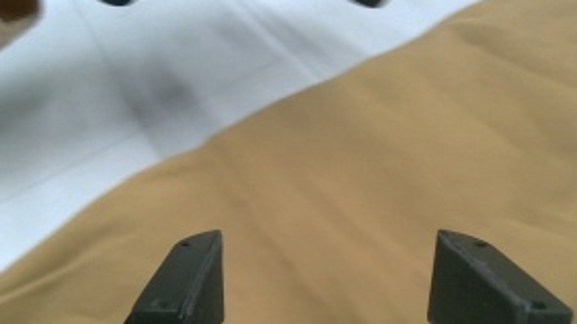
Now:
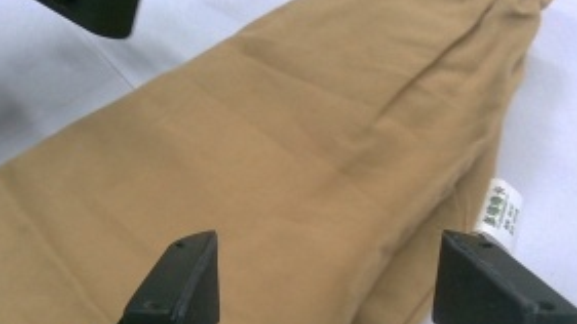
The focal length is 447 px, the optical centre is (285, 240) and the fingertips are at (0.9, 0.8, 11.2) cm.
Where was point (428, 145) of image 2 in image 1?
out of view
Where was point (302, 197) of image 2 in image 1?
[539, 200]
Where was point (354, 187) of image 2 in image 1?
out of view
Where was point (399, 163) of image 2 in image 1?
out of view
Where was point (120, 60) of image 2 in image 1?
[283, 44]
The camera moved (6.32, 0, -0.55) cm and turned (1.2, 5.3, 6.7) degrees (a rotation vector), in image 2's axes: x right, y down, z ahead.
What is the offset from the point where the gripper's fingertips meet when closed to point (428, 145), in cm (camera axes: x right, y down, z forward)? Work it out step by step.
Match in image 1: out of view, so can't triangulate
Depth by eye ≈ 17.6 cm
Right of the camera = (x − centre x) × depth ÷ focal length = (428 − 285) × 17.6 ÷ 447 = 5.6 cm
Down from the camera = (y − centre y) × depth ÷ focal length = (145 − 240) × 17.6 ÷ 447 = -3.7 cm
Offset = (right, down, depth) − fingertips = (5.6, -3.7, 17.6) − (0.9, 0.8, 11.2) = (4.7, -4.5, 6.4) cm
Between the fingers? no
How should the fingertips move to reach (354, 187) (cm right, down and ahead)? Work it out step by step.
Match in image 1: out of view, so can't triangulate
Depth by eye ≈ 17.5 cm
Right of the camera = (x − centre x) × depth ÷ focal length = (354 − 285) × 17.5 ÷ 447 = 2.7 cm
Down from the camera = (y − centre y) × depth ÷ focal length = (187 − 240) × 17.5 ÷ 447 = -2.1 cm
Offset = (right, down, depth) − fingertips = (2.7, -2.1, 17.5) − (0.9, 0.8, 11.2) = (1.8, -2.9, 6.3) cm
Between the fingers? no
